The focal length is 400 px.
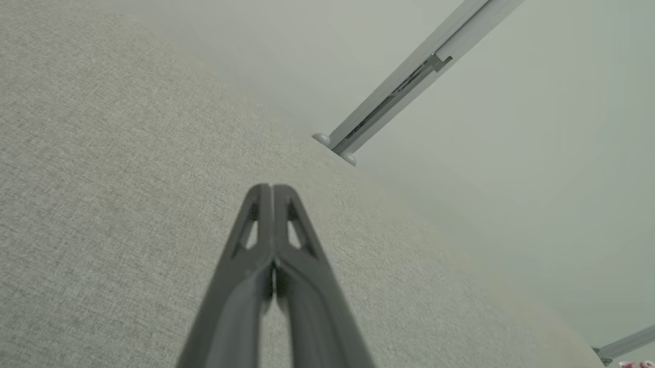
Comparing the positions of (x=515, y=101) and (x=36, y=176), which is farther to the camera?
(x=515, y=101)

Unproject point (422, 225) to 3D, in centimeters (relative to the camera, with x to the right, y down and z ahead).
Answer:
(11.5, 5.1, 50.7)

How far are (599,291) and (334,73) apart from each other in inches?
36.20

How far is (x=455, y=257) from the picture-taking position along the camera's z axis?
510mm

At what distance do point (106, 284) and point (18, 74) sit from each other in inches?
5.83

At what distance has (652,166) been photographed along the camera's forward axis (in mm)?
875

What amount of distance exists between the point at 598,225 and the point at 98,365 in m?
1.08

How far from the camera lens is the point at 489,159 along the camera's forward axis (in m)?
0.86

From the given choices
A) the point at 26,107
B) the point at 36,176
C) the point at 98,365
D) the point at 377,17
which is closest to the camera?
the point at 98,365

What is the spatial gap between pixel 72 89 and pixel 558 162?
89.7 cm

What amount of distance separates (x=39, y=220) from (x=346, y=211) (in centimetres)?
25.8

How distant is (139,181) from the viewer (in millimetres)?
229

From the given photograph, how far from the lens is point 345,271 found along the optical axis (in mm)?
311

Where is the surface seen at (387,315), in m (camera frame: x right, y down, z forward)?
(0.045, 0.100, 0.312)

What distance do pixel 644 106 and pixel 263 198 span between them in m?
0.94

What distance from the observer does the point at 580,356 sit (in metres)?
0.60

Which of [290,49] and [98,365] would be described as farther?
[290,49]

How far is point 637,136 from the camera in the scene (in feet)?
2.73

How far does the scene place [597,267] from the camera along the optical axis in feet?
3.47

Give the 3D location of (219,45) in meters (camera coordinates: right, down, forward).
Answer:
(-0.198, -0.254, 0.703)

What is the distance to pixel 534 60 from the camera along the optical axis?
28.97 inches

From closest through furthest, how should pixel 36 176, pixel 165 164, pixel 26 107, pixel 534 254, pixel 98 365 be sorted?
1. pixel 98 365
2. pixel 36 176
3. pixel 26 107
4. pixel 165 164
5. pixel 534 254
